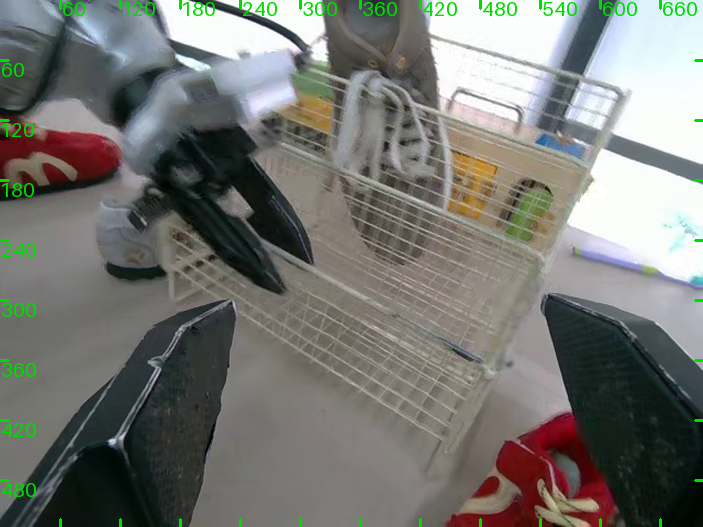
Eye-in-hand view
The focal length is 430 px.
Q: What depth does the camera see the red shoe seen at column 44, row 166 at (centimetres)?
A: 44.5 centimetres
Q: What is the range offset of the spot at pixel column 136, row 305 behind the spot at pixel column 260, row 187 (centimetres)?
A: 9.9 centimetres
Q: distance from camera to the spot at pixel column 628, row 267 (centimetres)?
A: 55.2 centimetres
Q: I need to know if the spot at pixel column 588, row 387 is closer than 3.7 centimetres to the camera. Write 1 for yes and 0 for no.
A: 0
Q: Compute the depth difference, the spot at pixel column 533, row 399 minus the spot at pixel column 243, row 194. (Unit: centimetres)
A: 8.1 centimetres
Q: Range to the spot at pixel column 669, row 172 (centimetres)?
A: 70.5 centimetres
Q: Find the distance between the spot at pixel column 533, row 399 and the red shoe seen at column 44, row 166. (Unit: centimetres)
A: 52.0 centimetres
